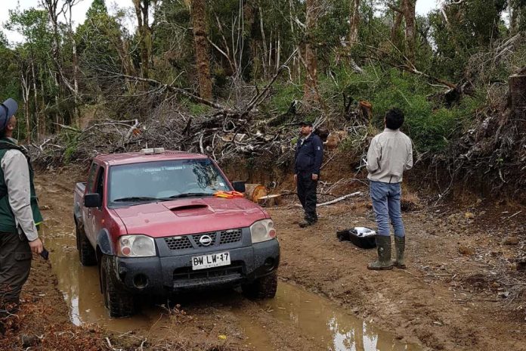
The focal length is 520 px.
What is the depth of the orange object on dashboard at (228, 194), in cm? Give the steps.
Edge pixels: (213, 194), (244, 195)
Real size: about 39.4 cm
Size in pixels = sqrt((244 - 213)^2 + (195 - 194)^2) = 31 px
Distance from the camera = focal length * real size / size in pixels = 520 * 39.4 / 31 = 660.9 cm
